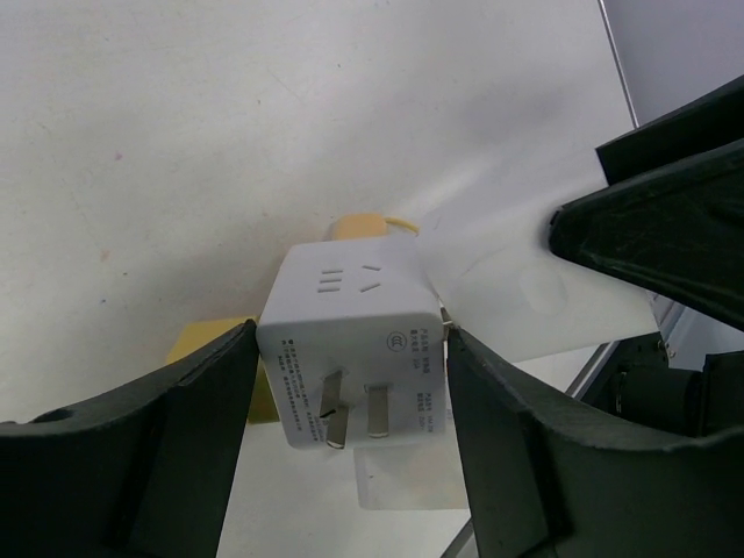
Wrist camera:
gripper tip distance to the white adapter cube ... 11 millimetres
